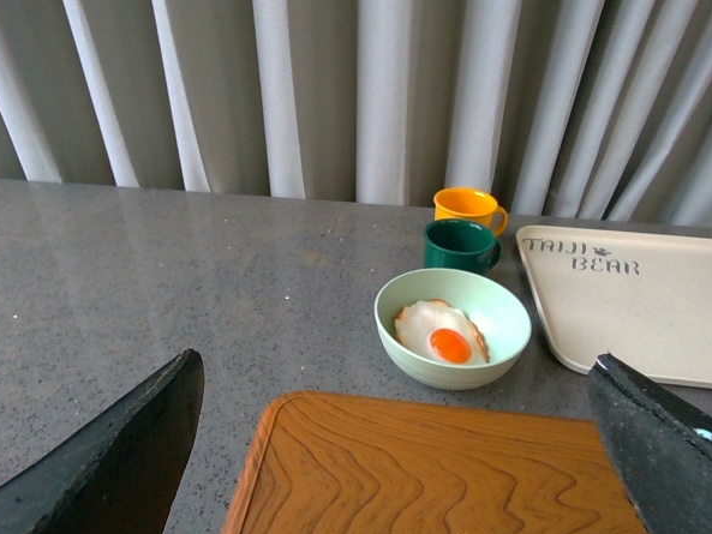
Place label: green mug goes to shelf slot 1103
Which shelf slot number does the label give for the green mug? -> Slot 1103
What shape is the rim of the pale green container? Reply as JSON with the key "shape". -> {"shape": "round"}
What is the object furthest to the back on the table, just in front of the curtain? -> It is a yellow-orange mug with a handle.
Identify the one closer to the camera: point (x=15, y=304) or point (x=410, y=171). Reply in plain English. -> Of point (x=15, y=304) and point (x=410, y=171), nearest the camera position is point (x=15, y=304).
The wooden board near (x=446, y=475) closer than 71 cm to the lens? (Y/N) -> Y
How far from the camera would you say point (x=426, y=48) is? Reply in plain English. -> The depth of point (x=426, y=48) is 58.4 cm.
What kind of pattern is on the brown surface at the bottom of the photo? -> Dark, wavy wood grain
What's the distance to point (x=401, y=40) from the camera position? Reply in plain English. -> The picture puts point (x=401, y=40) at a depth of 55.9 cm.
